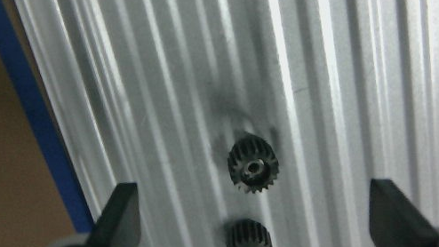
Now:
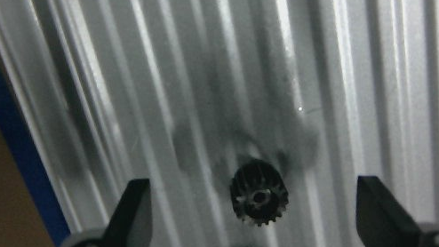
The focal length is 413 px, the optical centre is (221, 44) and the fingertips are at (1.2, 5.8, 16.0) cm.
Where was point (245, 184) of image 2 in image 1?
[241, 155]
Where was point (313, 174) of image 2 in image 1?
[301, 148]
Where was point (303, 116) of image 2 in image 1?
[292, 95]
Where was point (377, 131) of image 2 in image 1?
[357, 108]
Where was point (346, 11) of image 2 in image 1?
[328, 1]
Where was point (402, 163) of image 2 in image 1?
[380, 137]
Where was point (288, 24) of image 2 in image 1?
[278, 13]
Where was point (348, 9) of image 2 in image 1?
out of view
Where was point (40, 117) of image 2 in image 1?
[61, 98]
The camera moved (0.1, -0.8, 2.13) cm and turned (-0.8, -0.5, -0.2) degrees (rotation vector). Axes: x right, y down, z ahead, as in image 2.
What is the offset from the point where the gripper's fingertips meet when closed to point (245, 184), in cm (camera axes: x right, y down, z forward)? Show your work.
Match in image 1: (241, 155)
Lens distortion: small
With the camera's turn undone = (241, 155) rotated by (0.8, 0.5, 0.2) degrees = (244, 149)
Disparity in y = 149 − 184 = -35 px
Pixels from centre = 149 − 44 = 105 px
Depth = (focal length × move down − pixels from centre × move ahead) ÷ disparity = (413 × (-0.8) − 105 × 2.13) ÷ (-35) = (-330.4 − 223.65) ÷ (-35) = -554.05 ÷ (-35) = 15.8 cm
Right of the camera = (x − centre x) × depth ÷ focal length = (245 − 221) × 15.8 ÷ 413 = 0.9 cm
Down from the camera = (y − centre y) × depth ÷ focal length = (184 − 44) × 15.8 ÷ 413 = 5.4 cm
From the fingertips = (right, down, depth) − fingertips = (0.9, 5.4, 15.8) − (1.2, 5.8, 16.0) = (-0.3, -0.4, -0.2) cm
If I closed now, would that point be between the fingertips? yes
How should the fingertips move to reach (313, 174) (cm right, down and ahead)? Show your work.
Match in image 1: (301, 148)
Lens distortion: small
With the camera's turn undone = (301, 148) rotated by (0.8, 0.5, 0.2) degrees = (304, 142)
Disparity in y = 142 − 174 = -32 px
Pixels from centre = 142 − 44 = 98 px
Depth = (focal length × move down − pixels from centre × move ahead) ÷ disparity = (413 × (-0.8) − 98 × 2.13) ÷ (-32) = (-330.4 − 208.74) ÷ (-32) = -539.14 ÷ (-32) = 16.8 cm
Right of the camera = (x − centre x) × depth ÷ focal length = (313 − 221) × 16.8 ÷ 413 = 3.7 cm
Down from the camera = (y − centre y) × depth ÷ focal length = (174 − 44) × 16.8 ÷ 413 = 5.3 cm
From the fingertips = (right, down, depth) − fingertips = (3.7, 5.3, 16.8) − (1.2, 5.8, 16.0) = (2.5, -0.5, 0.8) cm
If I closed now, would that point be between the fingertips? maybe
